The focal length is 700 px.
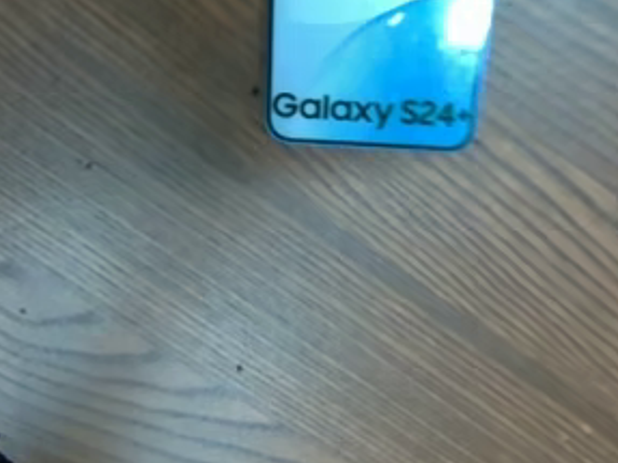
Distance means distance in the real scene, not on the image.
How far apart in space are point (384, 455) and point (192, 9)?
207 millimetres

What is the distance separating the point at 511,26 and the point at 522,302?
111 mm

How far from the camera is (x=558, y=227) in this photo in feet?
0.89

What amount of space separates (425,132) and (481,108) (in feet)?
0.08

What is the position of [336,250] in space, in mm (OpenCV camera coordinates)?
(11, 7, 278)

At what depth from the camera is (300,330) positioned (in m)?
0.29

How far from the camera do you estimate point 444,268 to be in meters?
0.28

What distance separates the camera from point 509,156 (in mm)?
260

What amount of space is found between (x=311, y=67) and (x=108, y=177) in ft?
0.29

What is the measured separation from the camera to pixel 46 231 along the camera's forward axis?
280 millimetres

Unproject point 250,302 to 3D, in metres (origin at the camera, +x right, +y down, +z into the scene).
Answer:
(-0.023, 0.029, 0.289)

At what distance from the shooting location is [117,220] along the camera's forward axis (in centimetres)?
27.6

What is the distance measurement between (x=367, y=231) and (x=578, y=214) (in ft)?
0.27

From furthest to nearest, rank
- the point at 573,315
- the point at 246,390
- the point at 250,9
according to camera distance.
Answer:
the point at 246,390 → the point at 573,315 → the point at 250,9

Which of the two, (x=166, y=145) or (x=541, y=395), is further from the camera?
(x=541, y=395)

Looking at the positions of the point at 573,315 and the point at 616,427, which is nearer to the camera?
the point at 573,315

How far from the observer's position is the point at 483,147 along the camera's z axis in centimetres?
25.9

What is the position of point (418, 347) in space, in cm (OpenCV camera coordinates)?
(4.6, 4.9, 29.4)

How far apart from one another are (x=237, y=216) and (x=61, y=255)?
7.3 centimetres

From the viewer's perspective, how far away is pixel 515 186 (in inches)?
10.42

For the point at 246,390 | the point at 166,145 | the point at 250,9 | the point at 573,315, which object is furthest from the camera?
the point at 246,390

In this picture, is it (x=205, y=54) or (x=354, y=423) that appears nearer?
(x=205, y=54)

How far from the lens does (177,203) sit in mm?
273
